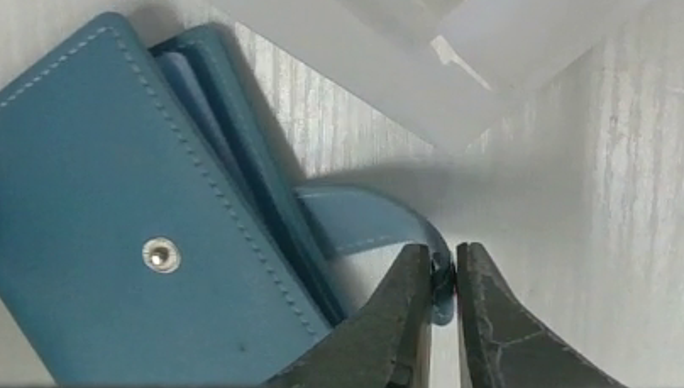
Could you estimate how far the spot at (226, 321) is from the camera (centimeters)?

18.4

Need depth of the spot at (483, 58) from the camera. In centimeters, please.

14.1

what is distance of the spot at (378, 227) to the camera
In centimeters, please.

17.6

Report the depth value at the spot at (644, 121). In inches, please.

6.2

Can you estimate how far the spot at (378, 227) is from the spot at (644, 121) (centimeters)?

6.7

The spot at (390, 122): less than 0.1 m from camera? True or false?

false

